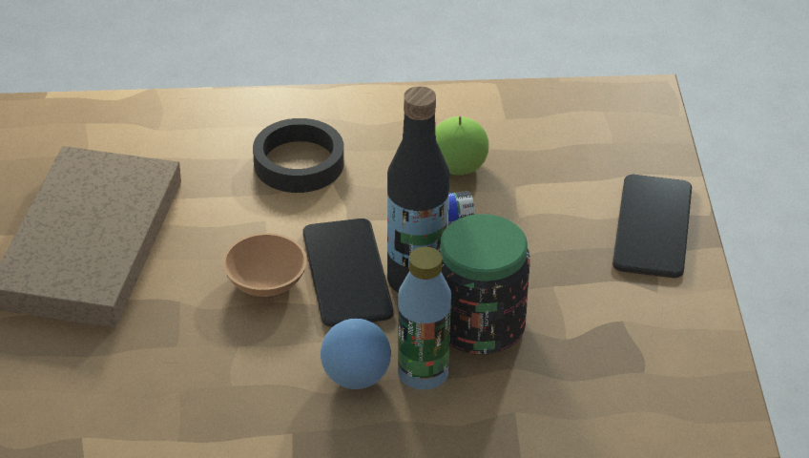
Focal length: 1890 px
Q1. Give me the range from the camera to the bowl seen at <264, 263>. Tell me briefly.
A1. Somewhere near 1.92 metres.

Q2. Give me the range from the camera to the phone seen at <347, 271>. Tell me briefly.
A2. Somewhere near 1.91 metres.

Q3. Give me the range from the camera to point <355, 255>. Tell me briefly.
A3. Somewhere near 1.93 metres.

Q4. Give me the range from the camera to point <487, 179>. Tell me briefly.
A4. Somewhere near 2.03 metres.

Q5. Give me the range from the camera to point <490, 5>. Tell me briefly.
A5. Somewhere near 3.49 metres.

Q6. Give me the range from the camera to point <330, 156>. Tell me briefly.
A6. Somewhere near 2.02 metres.

